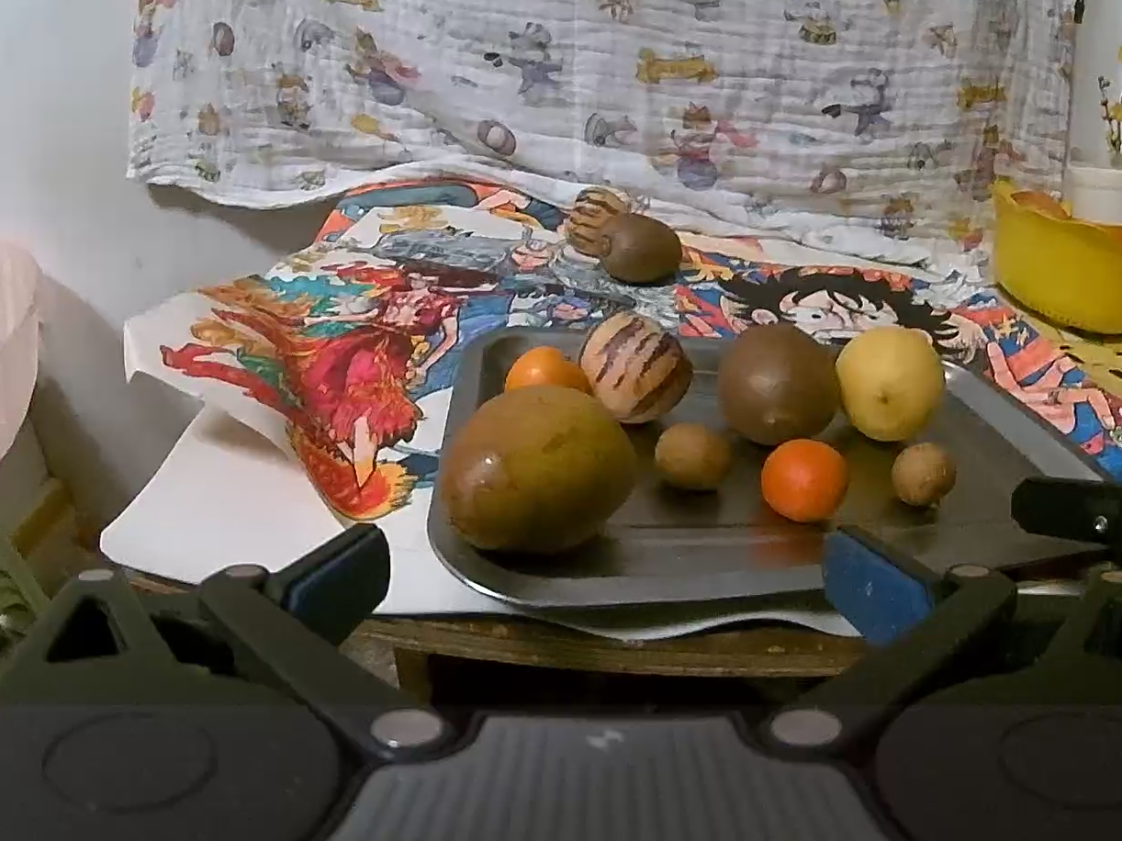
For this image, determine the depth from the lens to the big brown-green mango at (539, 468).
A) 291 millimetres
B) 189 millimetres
B
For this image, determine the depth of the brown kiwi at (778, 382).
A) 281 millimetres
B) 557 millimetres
A
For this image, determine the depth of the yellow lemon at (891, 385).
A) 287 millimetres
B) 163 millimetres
A
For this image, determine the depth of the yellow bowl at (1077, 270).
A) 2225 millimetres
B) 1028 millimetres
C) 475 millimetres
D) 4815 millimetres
C
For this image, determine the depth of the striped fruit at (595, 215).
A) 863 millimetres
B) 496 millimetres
B
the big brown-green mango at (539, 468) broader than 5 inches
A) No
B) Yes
A
